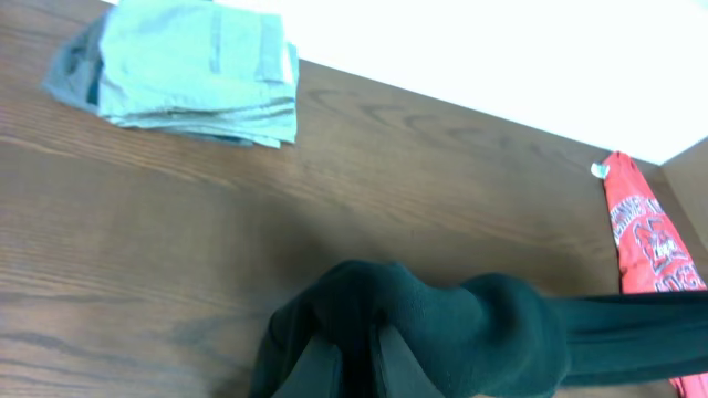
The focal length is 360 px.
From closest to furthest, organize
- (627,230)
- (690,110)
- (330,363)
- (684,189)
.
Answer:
(330,363) → (627,230) → (690,110) → (684,189)

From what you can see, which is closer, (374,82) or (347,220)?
(347,220)

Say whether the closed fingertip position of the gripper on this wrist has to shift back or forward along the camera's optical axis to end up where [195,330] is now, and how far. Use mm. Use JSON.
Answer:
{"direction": "forward", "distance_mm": 339}

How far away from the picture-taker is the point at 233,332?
17.58 inches

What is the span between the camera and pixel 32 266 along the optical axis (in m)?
0.414

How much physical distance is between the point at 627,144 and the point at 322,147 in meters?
0.855

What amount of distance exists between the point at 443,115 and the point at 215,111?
0.492 meters

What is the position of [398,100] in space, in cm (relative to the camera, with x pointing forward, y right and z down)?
(78.3, 9.1, -21.7)

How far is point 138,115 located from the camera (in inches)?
19.82

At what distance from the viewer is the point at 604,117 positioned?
0.881 metres

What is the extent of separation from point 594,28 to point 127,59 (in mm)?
812

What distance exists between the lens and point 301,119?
0.664 meters

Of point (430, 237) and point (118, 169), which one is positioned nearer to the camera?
point (118, 169)

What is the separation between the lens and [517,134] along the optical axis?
86.4 cm

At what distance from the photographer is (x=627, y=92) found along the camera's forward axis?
0.815 metres

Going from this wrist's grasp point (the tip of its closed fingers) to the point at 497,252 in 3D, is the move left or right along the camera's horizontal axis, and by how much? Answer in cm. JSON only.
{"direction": "right", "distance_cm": 25.6}

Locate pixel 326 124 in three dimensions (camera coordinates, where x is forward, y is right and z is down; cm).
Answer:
(67.8, -5.6, -14.2)

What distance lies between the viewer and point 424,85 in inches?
31.90

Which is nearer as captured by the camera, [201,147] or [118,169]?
[118,169]

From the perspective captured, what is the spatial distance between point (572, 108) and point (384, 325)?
0.963 meters

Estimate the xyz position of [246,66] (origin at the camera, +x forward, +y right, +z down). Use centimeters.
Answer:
(57.7, -17.9, -21.4)

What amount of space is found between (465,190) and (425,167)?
0.299 ft

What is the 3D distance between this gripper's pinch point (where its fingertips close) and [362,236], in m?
0.484

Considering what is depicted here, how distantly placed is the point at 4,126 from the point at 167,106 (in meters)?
0.218

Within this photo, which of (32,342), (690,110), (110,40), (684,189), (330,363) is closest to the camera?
(330,363)

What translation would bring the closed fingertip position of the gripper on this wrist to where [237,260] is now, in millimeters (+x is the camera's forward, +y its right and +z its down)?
(399, -164, 50)

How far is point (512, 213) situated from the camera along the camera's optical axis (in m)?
0.715
